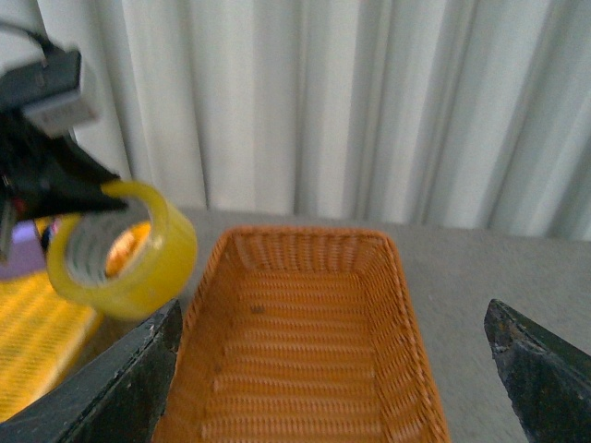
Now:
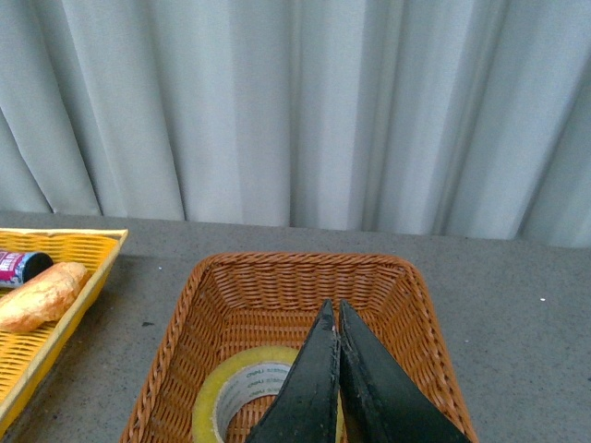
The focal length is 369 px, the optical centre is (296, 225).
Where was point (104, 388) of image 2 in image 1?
hidden
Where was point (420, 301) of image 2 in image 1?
[392, 260]
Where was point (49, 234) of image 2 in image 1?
hidden
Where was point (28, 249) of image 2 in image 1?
hidden
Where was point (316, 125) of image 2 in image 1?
[317, 131]
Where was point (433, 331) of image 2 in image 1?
[399, 279]
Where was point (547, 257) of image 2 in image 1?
[504, 242]
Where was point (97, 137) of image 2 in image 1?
[139, 135]
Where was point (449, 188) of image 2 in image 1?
[426, 185]
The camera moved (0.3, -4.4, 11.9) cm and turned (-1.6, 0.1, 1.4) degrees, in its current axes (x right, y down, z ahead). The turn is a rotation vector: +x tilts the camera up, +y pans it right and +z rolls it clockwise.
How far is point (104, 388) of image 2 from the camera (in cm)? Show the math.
Match in image 1: hidden, so can't triangulate
Depth ~ 34.9 cm
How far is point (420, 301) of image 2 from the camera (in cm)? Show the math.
Match in image 1: (392, 260)
Lens distortion: small
Without the rotation = (392, 260) rotated by (1.6, -0.1, -1.4) degrees = (392, 247)
Parallax in y = 247 - 301 = -54 px
Pixels from centre = 247 - 225 = 22 px
Depth = (focal length * move down - pixels from centre * move ahead) / parallax = (369 * (-4.4) - 22 * 11.9) / (-54) = (-1623.6 - 261.8) / (-54) = -1885.4 / (-54) = 34.9 cm
